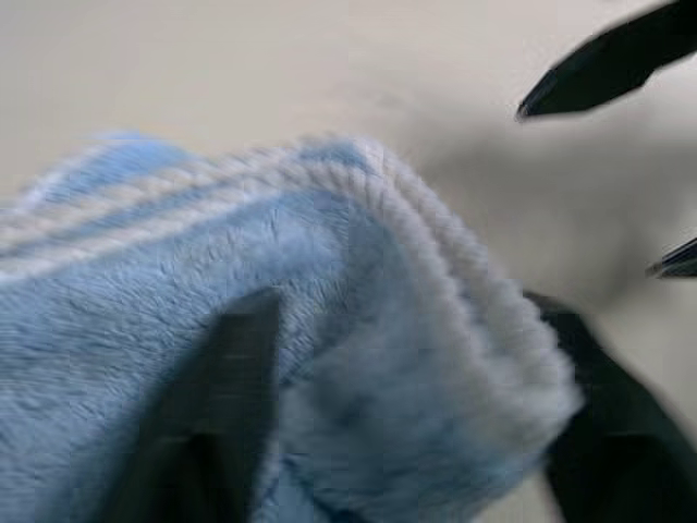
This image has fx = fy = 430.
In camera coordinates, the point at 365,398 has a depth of 0.080 meters.
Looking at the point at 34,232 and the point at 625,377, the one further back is the point at 34,232.
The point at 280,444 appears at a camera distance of 0.085 meters.
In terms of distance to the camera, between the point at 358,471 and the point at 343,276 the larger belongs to the point at 343,276.
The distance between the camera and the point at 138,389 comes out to 0.082 meters.
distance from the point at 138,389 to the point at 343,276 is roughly 0.048 meters
